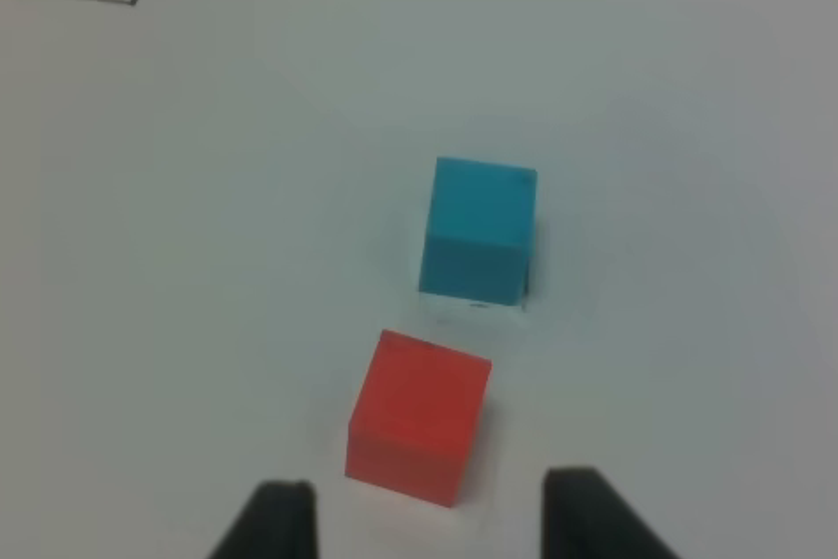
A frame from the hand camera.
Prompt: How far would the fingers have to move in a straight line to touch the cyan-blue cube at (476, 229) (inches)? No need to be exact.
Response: 12 inches

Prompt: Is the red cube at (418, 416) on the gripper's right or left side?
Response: right

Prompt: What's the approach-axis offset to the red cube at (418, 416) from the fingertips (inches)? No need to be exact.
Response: 8 inches

